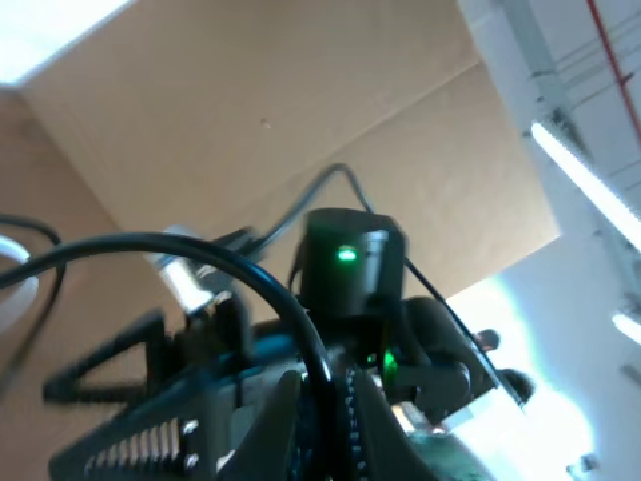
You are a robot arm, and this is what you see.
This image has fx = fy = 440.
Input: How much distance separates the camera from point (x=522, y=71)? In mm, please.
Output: 3178 mm
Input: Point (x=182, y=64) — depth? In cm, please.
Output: 79.8 cm
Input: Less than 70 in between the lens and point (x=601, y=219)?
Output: No
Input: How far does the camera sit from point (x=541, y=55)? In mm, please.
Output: 2921 mm
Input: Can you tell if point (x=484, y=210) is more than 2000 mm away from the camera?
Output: No
